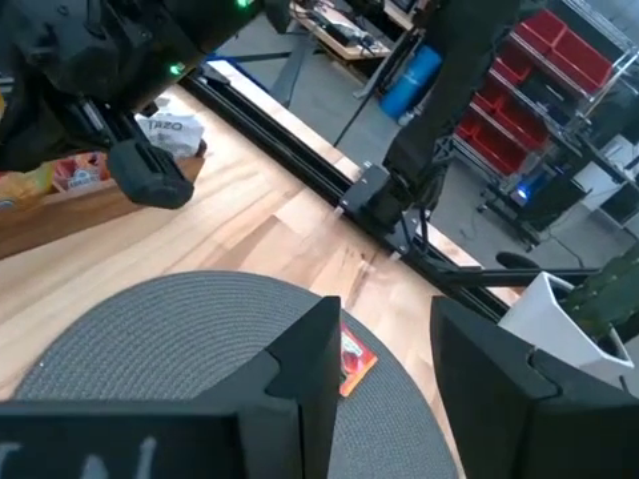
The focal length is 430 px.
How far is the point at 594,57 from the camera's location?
139.77 inches

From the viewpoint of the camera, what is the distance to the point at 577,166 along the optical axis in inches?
138.74

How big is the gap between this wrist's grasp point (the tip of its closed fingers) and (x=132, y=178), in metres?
0.193

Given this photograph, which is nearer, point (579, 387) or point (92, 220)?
point (579, 387)

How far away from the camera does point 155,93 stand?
0.281 meters

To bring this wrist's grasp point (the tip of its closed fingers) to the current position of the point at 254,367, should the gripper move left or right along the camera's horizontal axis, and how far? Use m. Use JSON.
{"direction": "left", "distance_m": 0.028}

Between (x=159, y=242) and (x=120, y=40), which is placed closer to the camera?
(x=120, y=40)

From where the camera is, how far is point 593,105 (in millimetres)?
3599

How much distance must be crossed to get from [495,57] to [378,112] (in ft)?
12.773

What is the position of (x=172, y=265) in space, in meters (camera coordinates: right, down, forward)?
(-0.135, 0.024, 0.407)

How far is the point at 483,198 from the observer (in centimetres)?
400.3

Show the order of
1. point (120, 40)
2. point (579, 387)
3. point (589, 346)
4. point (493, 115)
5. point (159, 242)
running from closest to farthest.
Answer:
point (579, 387), point (120, 40), point (159, 242), point (589, 346), point (493, 115)

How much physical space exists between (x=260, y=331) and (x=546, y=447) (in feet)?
1.199

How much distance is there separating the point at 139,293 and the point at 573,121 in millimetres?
4144

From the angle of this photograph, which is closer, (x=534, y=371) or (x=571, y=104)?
(x=534, y=371)

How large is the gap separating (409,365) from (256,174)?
0.319 m

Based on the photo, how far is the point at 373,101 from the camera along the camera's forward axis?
4.275 meters

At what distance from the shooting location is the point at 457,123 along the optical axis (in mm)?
531

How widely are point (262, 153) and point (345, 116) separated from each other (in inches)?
123.12

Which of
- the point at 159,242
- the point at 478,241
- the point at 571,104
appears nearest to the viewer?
the point at 159,242

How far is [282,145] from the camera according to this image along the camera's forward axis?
2.190 feet

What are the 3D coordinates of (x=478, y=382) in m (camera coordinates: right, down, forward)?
(0.028, 0.025, 0.073)

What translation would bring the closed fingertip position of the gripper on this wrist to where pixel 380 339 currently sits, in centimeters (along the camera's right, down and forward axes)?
(5.1, 9.4, 37.5)

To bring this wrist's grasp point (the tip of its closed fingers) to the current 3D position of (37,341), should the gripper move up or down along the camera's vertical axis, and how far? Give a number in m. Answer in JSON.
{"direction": "down", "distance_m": 0.049}

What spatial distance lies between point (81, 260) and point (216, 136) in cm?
30.1

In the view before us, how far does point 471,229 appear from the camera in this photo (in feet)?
11.000

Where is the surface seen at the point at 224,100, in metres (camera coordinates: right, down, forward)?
(-0.143, -0.211, 0.664)
